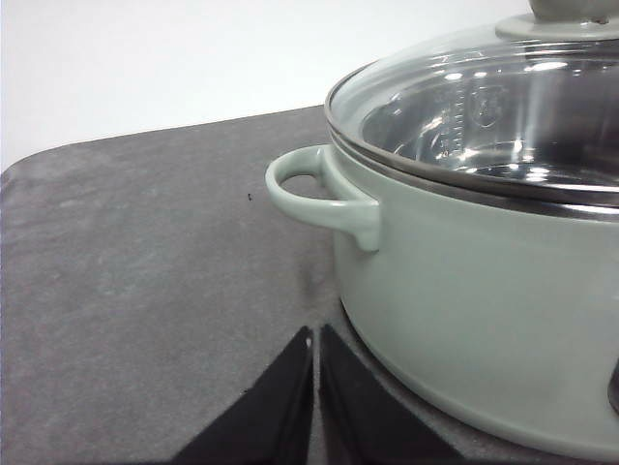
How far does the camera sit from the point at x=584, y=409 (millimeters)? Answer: 163 mm
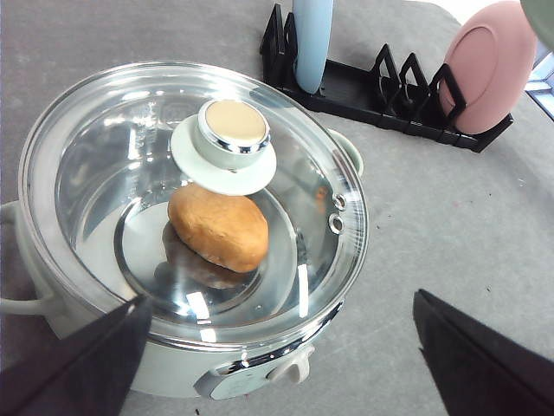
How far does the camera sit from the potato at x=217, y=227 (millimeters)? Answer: 312 mm
